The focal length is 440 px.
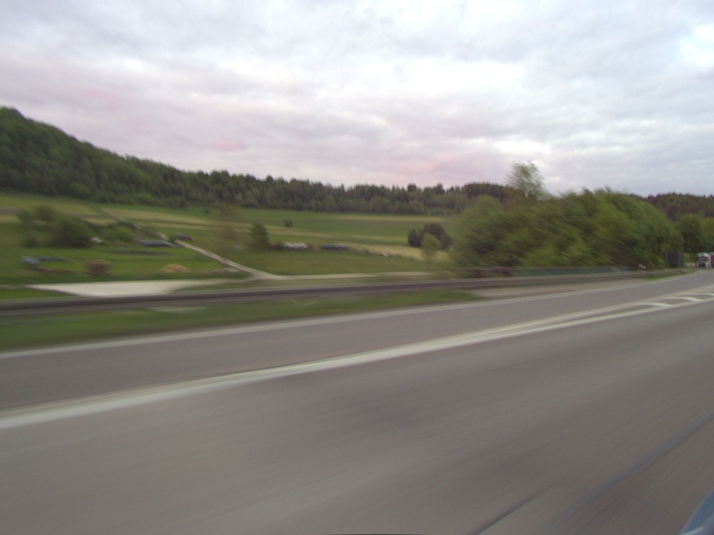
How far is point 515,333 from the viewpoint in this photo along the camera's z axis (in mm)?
9035

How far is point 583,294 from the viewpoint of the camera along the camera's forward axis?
20.0 m

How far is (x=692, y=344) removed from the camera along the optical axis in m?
7.96

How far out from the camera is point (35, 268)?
6785 cm

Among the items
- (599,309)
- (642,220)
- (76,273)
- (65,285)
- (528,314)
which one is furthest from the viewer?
(76,273)

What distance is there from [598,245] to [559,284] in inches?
930

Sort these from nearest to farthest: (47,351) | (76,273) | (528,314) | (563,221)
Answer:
(47,351) < (528,314) < (563,221) < (76,273)

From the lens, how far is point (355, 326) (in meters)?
10.1

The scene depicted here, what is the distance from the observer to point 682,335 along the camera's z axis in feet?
29.2

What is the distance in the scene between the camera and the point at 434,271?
25346 millimetres

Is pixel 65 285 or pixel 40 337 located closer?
pixel 40 337

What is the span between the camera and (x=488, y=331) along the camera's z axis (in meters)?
9.38

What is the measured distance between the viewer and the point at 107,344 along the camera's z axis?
26.1 ft

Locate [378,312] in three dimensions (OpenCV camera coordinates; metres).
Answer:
(0.62, 1.24, 12.62)

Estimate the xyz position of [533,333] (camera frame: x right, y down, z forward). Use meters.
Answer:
(3.66, 1.32, 9.03)

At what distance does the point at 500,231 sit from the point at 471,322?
40924 mm

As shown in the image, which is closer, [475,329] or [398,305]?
[475,329]

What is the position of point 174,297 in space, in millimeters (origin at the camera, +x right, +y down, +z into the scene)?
(-4120, 656, 10271)

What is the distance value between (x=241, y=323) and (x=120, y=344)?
10.3ft

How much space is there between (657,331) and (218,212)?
242 ft

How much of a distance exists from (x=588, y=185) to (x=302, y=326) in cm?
5406

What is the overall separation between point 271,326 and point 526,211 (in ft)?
151

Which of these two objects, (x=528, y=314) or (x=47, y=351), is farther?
(x=528, y=314)
